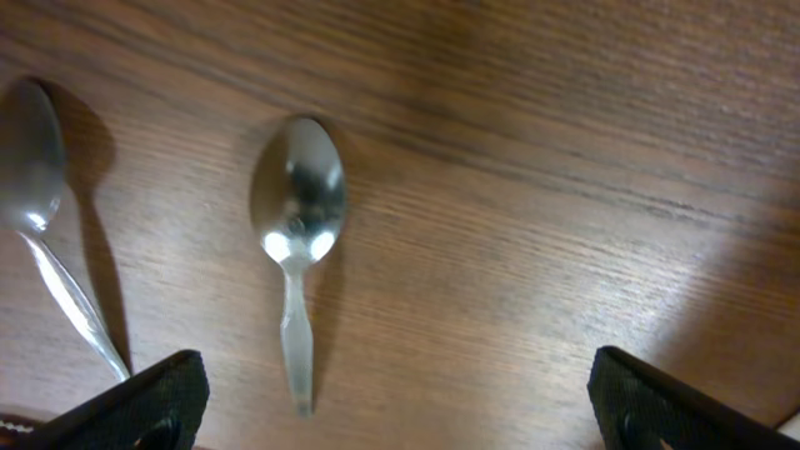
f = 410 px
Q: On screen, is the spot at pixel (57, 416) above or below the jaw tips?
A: below
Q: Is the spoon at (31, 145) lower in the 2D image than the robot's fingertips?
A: no
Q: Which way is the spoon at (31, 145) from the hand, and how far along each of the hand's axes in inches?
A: left 4.1 inches; up 1.7 inches; forward 1.6 inches
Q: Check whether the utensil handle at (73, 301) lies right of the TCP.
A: no
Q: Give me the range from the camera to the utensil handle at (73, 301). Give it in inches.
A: 5.7 inches
